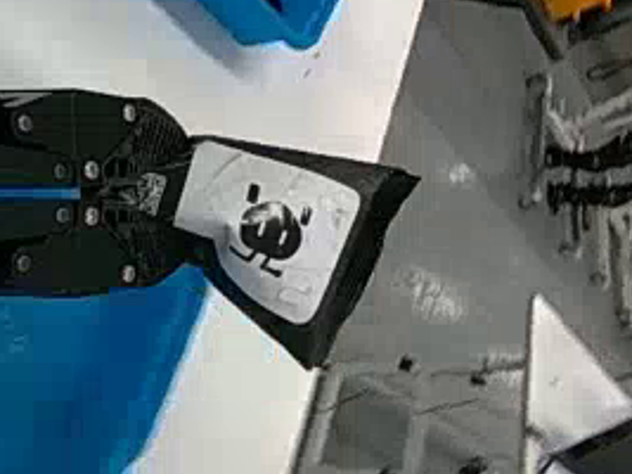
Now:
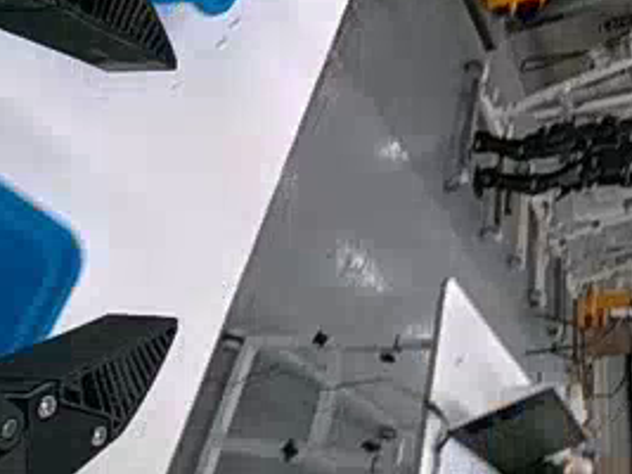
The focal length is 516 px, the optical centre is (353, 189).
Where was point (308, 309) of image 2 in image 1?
[391, 335]
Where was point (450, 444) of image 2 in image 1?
[554, 468]
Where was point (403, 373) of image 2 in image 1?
[496, 396]
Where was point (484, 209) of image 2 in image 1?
[560, 227]
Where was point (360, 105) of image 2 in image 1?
[426, 129]
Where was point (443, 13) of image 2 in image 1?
[504, 30]
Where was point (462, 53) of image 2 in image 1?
[524, 68]
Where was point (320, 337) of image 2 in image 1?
[405, 363]
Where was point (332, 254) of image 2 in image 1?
[409, 281]
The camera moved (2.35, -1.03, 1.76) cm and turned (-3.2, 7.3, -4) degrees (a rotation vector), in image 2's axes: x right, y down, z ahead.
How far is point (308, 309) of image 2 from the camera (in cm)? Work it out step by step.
Same point in image 1: (391, 335)
Lens distortion: small
Without the rotation = (391, 335) rotated by (3.2, -7.3, 4) degrees = (316, 304)
Shift in x = 316 - 308 = 8 px, too small to triangulate
Estimated depth ~ 186.7 cm
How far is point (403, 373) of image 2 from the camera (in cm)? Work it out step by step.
Same point in image 1: (496, 396)
Lens distortion: small
Without the rotation = (496, 396) rotated by (3.2, -7.3, 4) degrees = (412, 365)
Shift in x = 412 - 403 = 9 px, too small to triangulate
Estimated depth ~ 237.0 cm
